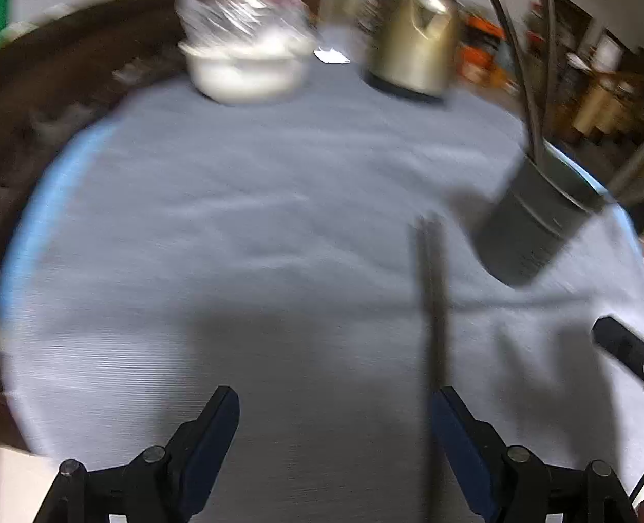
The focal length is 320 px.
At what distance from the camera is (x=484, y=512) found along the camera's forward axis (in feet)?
0.169

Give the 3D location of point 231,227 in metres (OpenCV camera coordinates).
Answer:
(-0.068, -0.027, 0.231)

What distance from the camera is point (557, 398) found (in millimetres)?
170

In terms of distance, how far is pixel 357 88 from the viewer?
464 mm

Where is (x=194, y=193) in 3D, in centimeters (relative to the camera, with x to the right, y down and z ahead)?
(-10.9, -6.1, 25.3)

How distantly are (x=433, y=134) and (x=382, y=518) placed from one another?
16.74 inches

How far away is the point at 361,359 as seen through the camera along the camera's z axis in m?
0.177

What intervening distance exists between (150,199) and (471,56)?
421.7 cm

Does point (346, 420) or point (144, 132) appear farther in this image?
point (144, 132)

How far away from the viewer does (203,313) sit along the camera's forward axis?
0.601 feet

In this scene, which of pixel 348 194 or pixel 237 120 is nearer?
pixel 348 194

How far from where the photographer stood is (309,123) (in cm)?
35.5

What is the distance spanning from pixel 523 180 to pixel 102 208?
13.40 inches

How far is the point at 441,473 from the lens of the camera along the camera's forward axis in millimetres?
136

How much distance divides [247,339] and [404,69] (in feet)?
1.527

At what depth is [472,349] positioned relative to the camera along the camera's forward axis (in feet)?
0.618

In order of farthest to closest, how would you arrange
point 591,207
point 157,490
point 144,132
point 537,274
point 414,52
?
point 414,52
point 144,132
point 537,274
point 591,207
point 157,490
